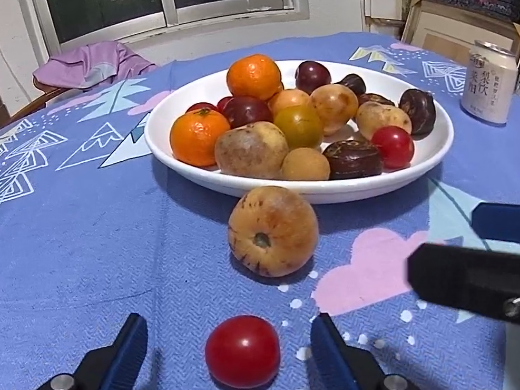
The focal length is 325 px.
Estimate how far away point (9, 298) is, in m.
0.18
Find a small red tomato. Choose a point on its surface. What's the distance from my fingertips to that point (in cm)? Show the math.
Where the fingertips would meet: at (227, 324), depth ≈ 13.1 cm
Small red tomato: at (242, 352), depth ≈ 11.5 cm
Forward = object depth - fingertip depth = 11.5 - 13.1 = -1.6 cm
Right of the fingertips ≈ 0.5 cm
Down from the fingertips ≈ 0.7 cm
Distance = √(forward² + right² + down²) = √((-1.6)² + 0.5² + 0.7²) = 1.8 cm
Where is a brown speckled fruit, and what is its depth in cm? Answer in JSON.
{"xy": [272, 231], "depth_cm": 14.7}
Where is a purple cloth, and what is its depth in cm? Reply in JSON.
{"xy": [91, 63], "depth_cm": 88.3}
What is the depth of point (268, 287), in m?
0.17
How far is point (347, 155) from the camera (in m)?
0.18
